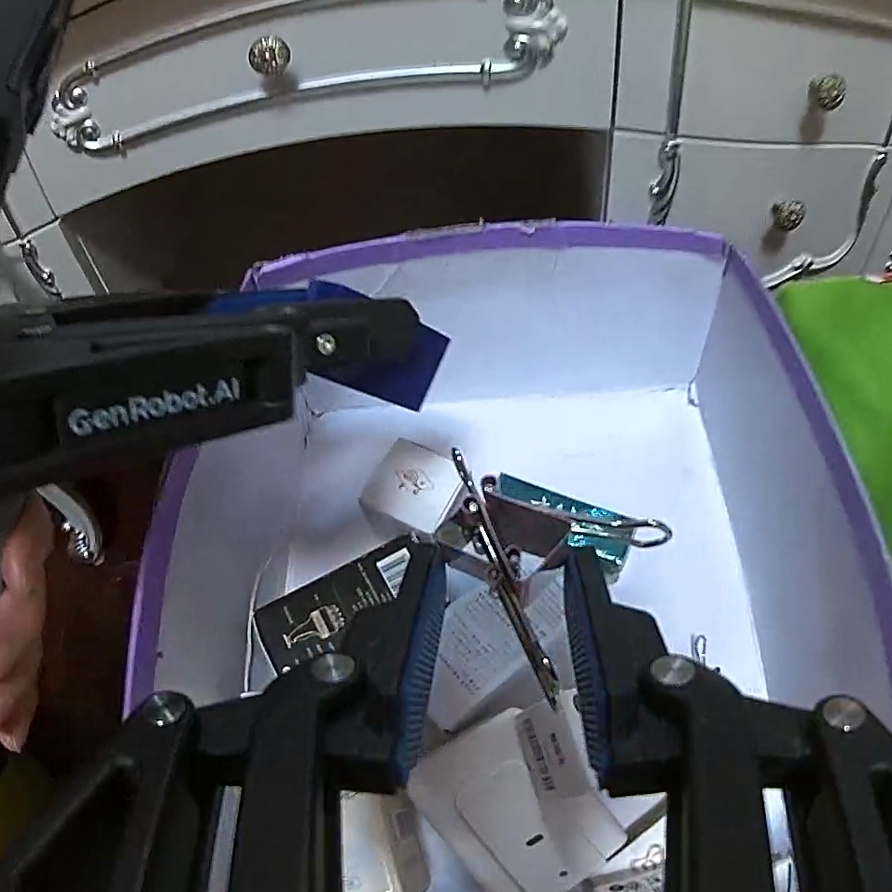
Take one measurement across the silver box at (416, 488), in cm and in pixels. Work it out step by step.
True span ≈ 4.3 cm
Opposite edges: (389, 529), (440, 453)
Span in the image = √((440 − 389)² + (529 − 453)²) = 92 px
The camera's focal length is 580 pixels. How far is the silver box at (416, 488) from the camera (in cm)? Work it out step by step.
Depth = focal length × true span / span in the image = 580 × 4.3 / 92 = 27.1 cm
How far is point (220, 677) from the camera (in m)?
0.200
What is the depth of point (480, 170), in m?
0.476
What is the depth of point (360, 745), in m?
0.066
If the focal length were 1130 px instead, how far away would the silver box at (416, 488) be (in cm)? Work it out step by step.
Depth = focal length × true span / span in the image = 1130 × 4.3 / 92 = 52.8 cm
